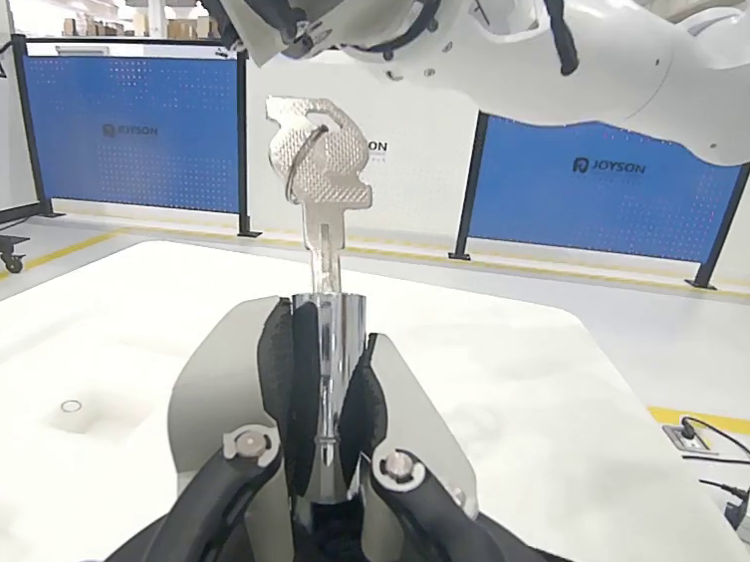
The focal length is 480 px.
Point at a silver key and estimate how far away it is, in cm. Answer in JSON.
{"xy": [319, 150], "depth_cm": 12.7}
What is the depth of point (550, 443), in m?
0.341
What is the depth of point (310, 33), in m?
0.164
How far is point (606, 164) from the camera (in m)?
2.630
